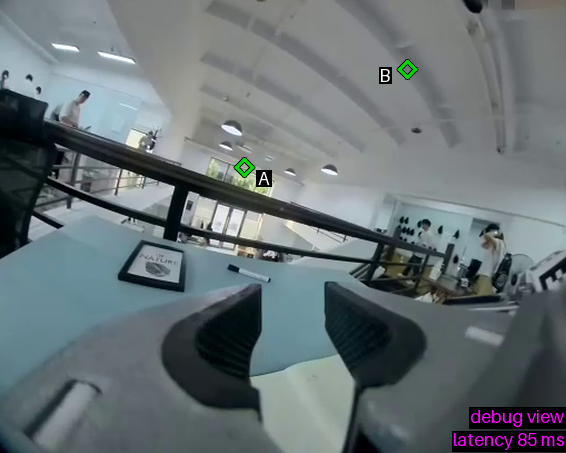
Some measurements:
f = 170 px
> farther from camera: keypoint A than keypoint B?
yes
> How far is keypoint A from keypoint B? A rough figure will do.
5.6 m
